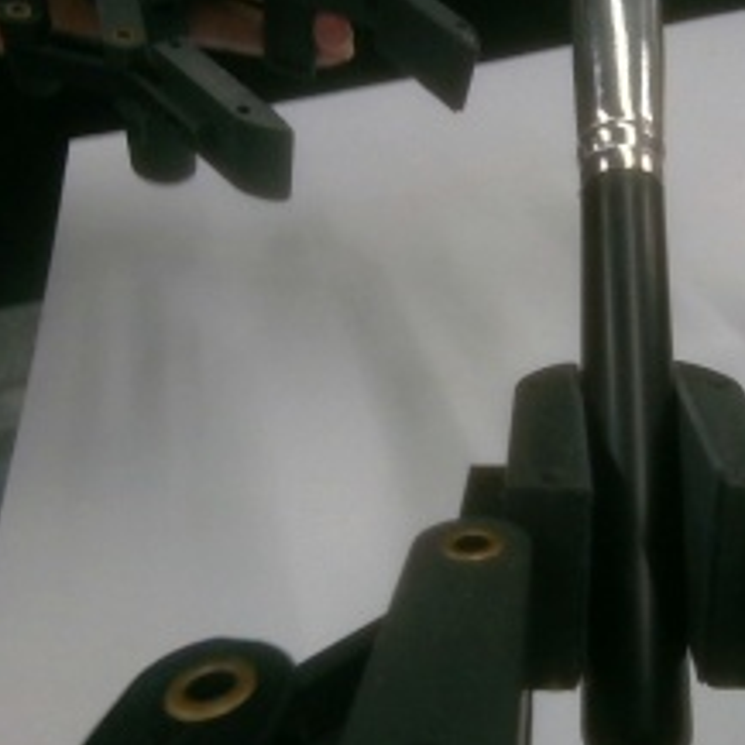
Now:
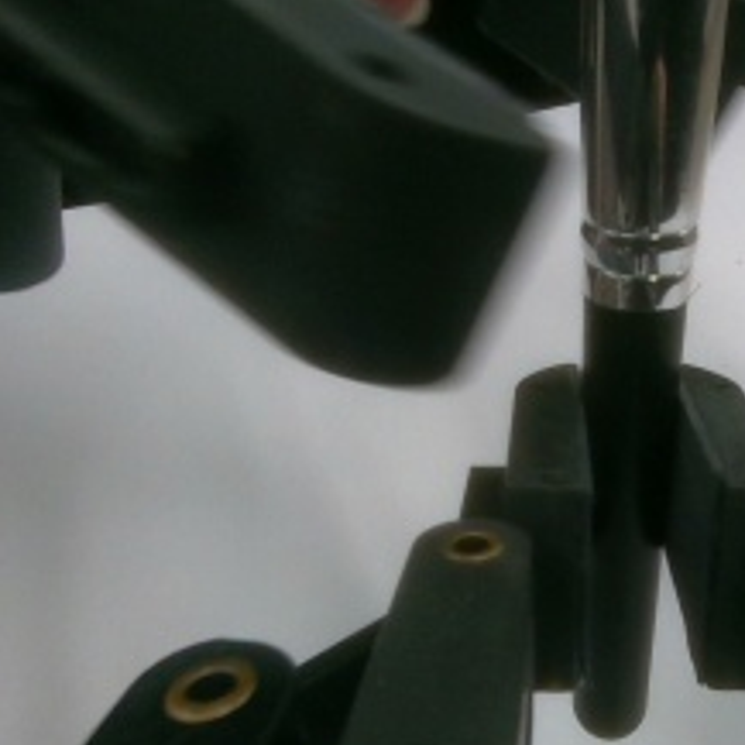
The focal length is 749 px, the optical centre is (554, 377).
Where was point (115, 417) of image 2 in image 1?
[209, 285]
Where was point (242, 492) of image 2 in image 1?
[309, 340]
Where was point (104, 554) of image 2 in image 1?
[205, 379]
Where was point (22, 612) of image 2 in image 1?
[147, 414]
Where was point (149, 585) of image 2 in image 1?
[239, 400]
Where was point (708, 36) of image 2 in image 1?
moved
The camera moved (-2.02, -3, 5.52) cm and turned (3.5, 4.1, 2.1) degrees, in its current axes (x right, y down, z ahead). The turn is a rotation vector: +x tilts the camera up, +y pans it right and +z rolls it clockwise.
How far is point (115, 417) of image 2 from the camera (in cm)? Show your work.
Same point in image 1: (209, 285)
Lens distortion: small
With the camera's turn undone = (209, 285) rotated by (-3.5, -4.1, -2.1) degrees = (141, 343)
Disparity in y = 343 - 417 = -74 px
Pixels from centre = 343 - 377 = -34 px
Depth = (focal length * move down - pixels from centre * move ahead) / disparity = (749 * (-3) - (-34) * 5.52) / (-74) = (-2247 - (-187.68)) / (-74) = -2059.32 / (-74) = 27.8 cm
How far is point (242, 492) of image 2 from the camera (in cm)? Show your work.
Same point in image 1: (309, 340)
Lens distortion: small
With the camera's turn undone = (309, 340) rotated by (-3.5, -4.1, -2.1) degrees = (248, 396)
Disparity in y = 396 - 492 = -96 px
Pixels from centre = 396 - 377 = 19 px
Depth = (focal length * move down - pixels from centre * move ahead) / disparity = (749 * (-3) - 19 * 5.52) / (-96) = (-2247 - 104.88) / (-96) = -2351.88 / (-96) = 24.5 cm
